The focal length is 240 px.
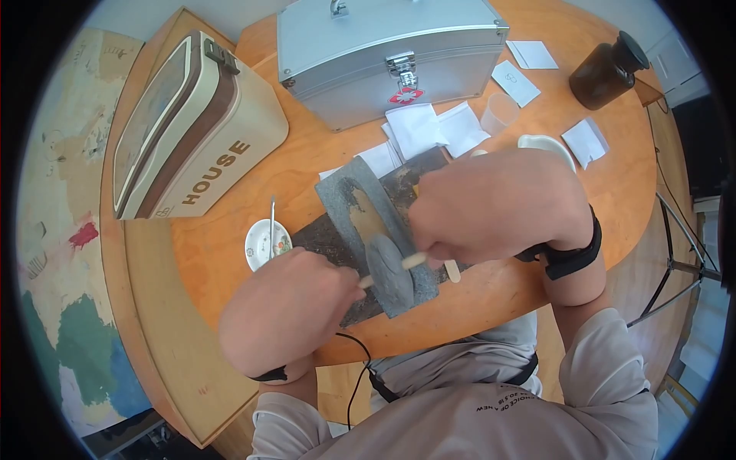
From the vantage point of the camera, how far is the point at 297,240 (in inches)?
12.28

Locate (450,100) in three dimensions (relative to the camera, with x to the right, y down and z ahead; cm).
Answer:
(10.6, -19.3, 28.9)

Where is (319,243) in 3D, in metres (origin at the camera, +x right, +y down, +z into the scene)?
(-0.075, 0.013, 0.302)

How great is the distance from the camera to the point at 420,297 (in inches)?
9.14

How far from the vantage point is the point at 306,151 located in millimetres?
339

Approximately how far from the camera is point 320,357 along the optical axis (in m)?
0.351

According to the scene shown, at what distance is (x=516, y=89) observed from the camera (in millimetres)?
268

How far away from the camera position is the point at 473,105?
290 millimetres

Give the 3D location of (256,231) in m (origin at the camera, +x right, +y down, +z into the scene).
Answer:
(-0.193, -0.004, 0.345)

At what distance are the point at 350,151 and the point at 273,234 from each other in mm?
173

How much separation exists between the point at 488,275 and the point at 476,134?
19.6 cm

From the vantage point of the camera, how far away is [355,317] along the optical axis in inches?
11.79

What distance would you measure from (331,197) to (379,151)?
0.116m

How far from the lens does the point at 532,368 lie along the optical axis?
0.340 m

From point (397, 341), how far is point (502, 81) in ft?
1.433

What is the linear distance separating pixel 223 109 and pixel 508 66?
41.9 cm

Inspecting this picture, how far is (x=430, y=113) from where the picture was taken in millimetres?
290
